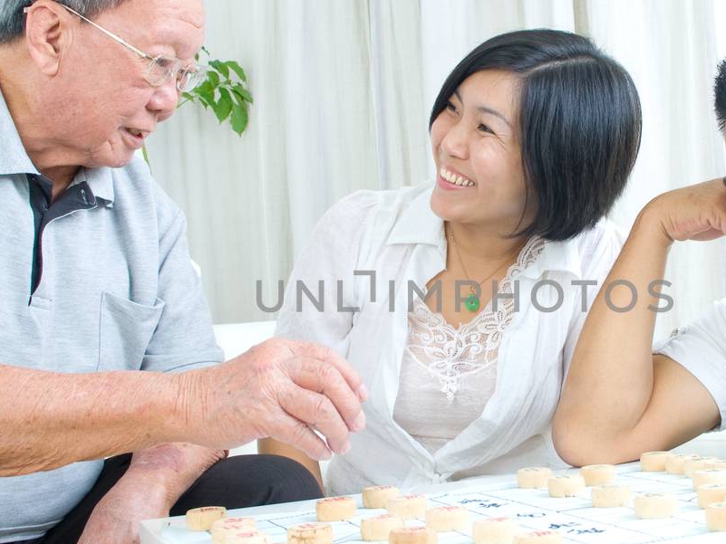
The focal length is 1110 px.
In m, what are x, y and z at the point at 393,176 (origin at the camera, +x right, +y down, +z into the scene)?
(0.10, -0.29, 3.42)

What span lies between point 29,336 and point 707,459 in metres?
0.83

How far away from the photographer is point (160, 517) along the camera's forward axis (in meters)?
1.31

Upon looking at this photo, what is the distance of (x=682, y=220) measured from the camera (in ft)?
5.02

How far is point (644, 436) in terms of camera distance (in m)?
1.44

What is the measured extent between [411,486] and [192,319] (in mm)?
405

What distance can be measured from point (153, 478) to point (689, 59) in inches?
66.5

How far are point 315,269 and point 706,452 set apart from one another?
2.24 feet

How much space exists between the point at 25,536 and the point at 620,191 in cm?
105

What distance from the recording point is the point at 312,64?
3.68m

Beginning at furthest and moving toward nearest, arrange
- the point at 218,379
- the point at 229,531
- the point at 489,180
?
1. the point at 489,180
2. the point at 218,379
3. the point at 229,531

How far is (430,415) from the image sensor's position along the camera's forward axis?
1.70 metres

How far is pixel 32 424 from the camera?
1.10m

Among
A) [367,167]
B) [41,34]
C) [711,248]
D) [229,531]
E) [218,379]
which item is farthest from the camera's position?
[367,167]

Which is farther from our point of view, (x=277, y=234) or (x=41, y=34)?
(x=277, y=234)

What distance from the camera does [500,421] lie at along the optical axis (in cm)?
164

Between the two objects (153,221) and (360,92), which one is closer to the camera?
(153,221)

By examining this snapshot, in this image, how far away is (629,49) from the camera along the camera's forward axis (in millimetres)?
2591

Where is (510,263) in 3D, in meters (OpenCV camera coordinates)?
(0.24, -0.01, 1.81)

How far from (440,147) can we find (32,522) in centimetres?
82

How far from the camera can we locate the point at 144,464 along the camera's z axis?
142 cm

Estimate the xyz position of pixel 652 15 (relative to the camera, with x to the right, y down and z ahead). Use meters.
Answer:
(0.68, -0.61, 2.59)

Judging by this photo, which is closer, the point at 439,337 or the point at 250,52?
the point at 439,337
